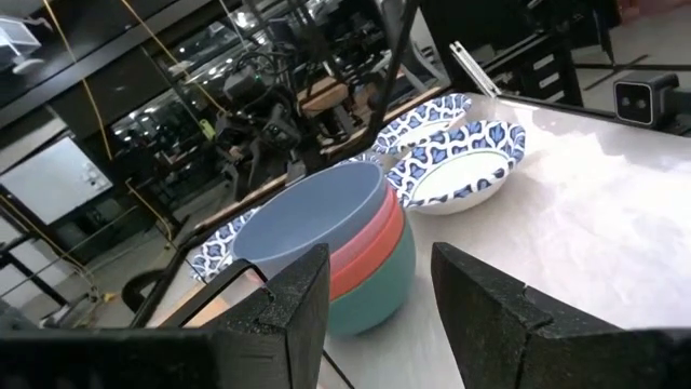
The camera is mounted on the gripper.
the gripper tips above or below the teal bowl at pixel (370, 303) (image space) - above
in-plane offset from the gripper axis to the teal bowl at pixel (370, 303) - right 7 mm and down 118 mm
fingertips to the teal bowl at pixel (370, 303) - 182 mm
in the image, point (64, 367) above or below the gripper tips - below
